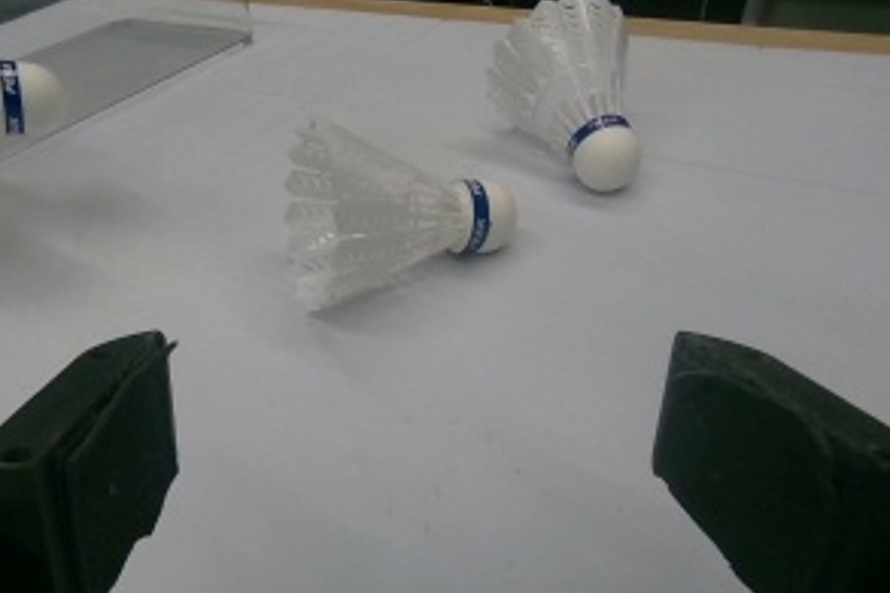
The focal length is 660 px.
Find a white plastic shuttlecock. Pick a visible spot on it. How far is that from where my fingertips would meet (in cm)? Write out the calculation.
Where the fingertips would meet: pixel (415, 391), depth ≈ 11.2 cm
White plastic shuttlecock: pixel (554, 71), depth ≈ 26.8 cm
Ahead = object depth - fingertip depth = 26.8 - 11.2 = 15.6 cm
Right of the fingertips ≈ 6.9 cm
Down from the fingertips ≈ -12.1 cm
Straight-line distance = sqrt(ahead^2 + right^2 + down^2) = sqrt(15.6^2 + 6.9^2 + (-12.1)^2) = 20.9 cm
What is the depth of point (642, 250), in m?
0.24
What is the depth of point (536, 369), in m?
0.20
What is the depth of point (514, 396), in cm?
19.0
